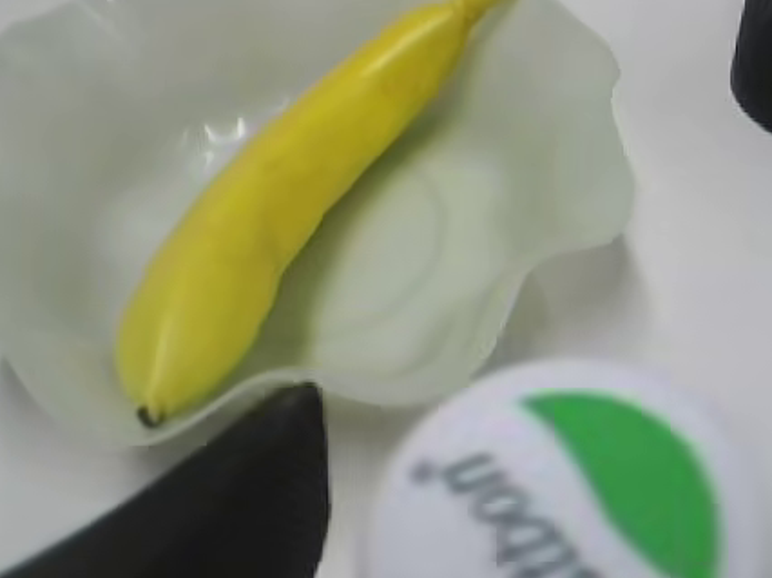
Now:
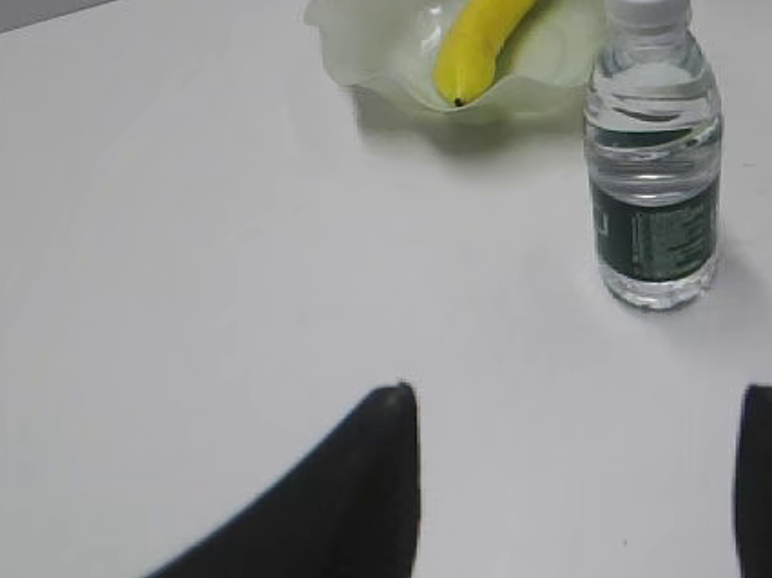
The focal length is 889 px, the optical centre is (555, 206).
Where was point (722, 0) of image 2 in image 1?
[727, 159]
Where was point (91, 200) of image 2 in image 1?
out of view
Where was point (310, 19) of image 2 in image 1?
out of view
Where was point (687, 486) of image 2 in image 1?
out of view
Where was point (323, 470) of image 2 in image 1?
on the gripper
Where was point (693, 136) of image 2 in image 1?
out of view
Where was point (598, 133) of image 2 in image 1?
out of view
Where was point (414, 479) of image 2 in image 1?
on the gripper
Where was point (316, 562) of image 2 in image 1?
on the gripper
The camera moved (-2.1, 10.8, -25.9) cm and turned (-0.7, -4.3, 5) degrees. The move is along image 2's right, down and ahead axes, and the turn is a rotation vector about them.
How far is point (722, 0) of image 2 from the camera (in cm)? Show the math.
Same point in image 1: (727, 159)
Lens distortion: small
Corrected for the turn = (727, 159) rotated by (0.7, 4.3, -5) degrees = (792, 129)
Parallax in y = 129 - 0 = 129 px
Pixels from centre = 129 - 206 = -77 px
Depth = (focal length * move down - pixels from centre * move ahead) / parallax = (889 * 10.8 - (-77) * (-25.9)) / 129 = (9601.2 - 1994.3) / 129 = 7606.9 / 129 = 59.0 cm
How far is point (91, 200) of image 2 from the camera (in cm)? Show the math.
Same point in image 1: out of view, so can't triangulate
Estimated depth ~ 51.9 cm
